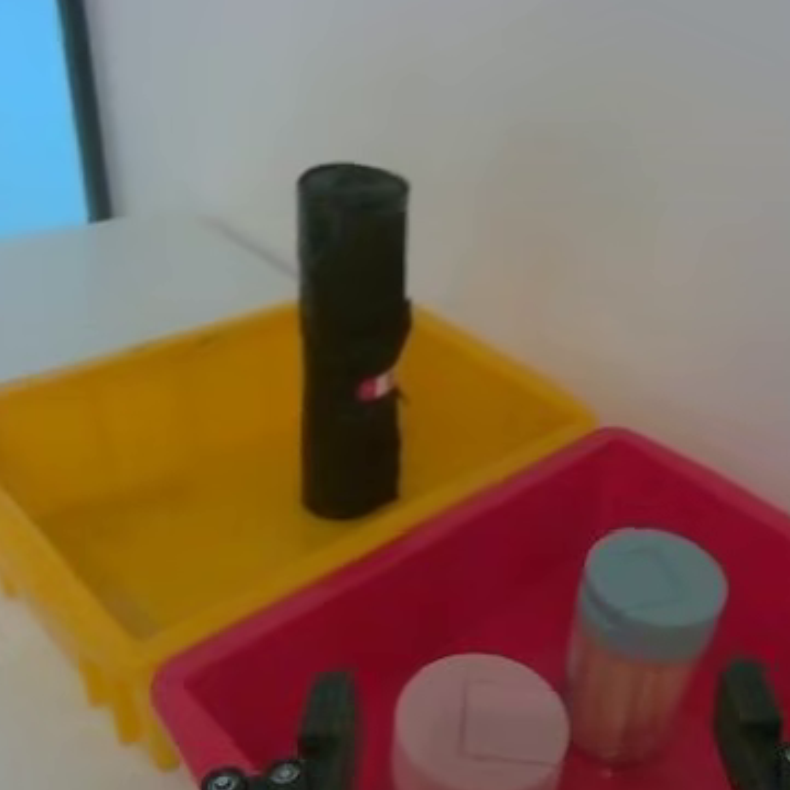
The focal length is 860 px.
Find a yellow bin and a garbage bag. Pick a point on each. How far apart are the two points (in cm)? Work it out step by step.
Yellow bin: pixel (99, 497), depth ~ 42.6 cm
Garbage bag: pixel (351, 342), depth ~ 36.3 cm
Offset in the image plane ~ 15.1 cm
Depth offset = 42.6 - 36.3 = 6.3 cm
Total distance = sqrt(offset in the image plane**2 + depth offset**2) = sqrt(15.1**2 + 6.3**2) = 16.4 cm
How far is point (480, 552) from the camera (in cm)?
36.6
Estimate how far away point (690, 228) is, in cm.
41.5
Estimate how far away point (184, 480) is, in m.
0.44
